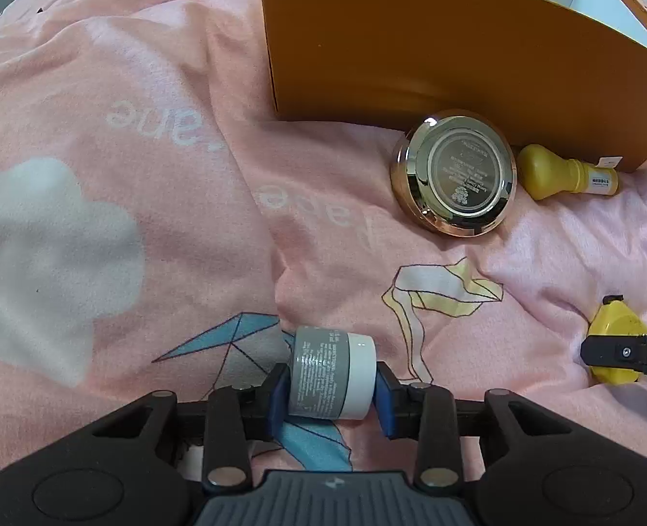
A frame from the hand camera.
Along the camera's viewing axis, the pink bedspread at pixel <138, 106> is 14 cm out.
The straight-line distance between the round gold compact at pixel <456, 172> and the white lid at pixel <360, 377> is 13 cm.
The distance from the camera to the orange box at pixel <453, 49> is 16 cm.
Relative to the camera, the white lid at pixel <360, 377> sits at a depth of 13 cm.
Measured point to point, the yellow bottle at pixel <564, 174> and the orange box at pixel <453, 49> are 12 cm apart.
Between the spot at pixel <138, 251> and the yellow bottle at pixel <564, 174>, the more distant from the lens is the yellow bottle at pixel <564, 174>.
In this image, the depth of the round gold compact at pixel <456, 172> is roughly 19 cm.
